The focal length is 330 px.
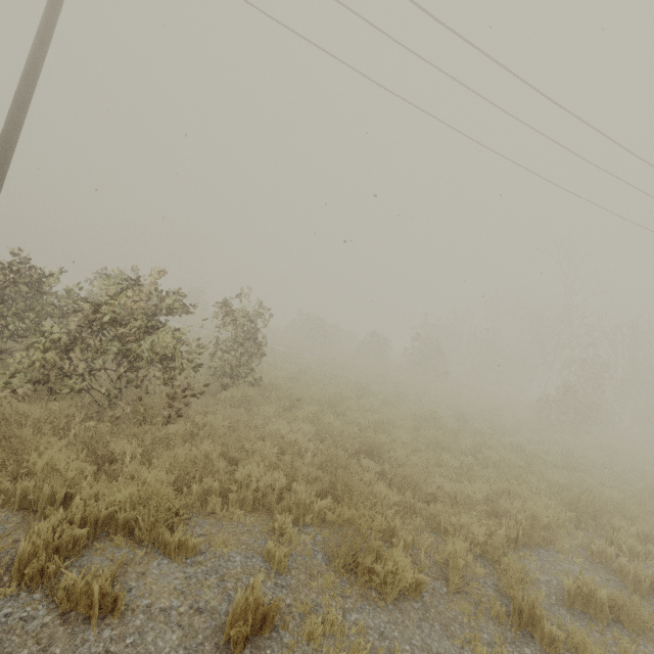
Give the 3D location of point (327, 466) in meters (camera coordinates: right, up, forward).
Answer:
(0.01, -2.67, 6.26)

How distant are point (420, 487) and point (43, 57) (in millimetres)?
11584

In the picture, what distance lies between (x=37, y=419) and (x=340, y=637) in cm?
493

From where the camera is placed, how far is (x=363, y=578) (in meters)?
3.66

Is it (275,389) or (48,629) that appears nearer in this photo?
(48,629)

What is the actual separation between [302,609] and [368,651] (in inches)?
26.9

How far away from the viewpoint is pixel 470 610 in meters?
3.67

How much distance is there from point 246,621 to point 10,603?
1.91 meters

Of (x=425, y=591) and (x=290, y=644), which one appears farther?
(x=425, y=591)

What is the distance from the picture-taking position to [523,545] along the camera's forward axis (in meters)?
5.45

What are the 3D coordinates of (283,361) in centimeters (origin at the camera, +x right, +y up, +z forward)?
(-221, -174, 1661)

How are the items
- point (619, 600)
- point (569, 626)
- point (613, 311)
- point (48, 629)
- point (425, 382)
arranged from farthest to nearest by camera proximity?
point (613, 311)
point (425, 382)
point (619, 600)
point (569, 626)
point (48, 629)

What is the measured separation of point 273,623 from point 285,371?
36.7ft

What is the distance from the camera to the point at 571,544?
18.1ft

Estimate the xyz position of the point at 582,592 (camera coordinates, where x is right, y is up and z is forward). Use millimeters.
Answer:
(3299, -3418, 4215)

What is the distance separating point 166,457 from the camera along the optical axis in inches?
199

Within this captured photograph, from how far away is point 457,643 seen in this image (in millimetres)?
3283

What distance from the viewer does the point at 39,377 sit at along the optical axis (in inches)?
217

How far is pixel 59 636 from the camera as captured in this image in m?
2.50

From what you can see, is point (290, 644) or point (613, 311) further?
point (613, 311)

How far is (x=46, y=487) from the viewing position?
3.65 metres

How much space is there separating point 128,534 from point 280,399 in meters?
6.08

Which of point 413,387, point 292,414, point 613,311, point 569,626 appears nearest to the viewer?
point 569,626
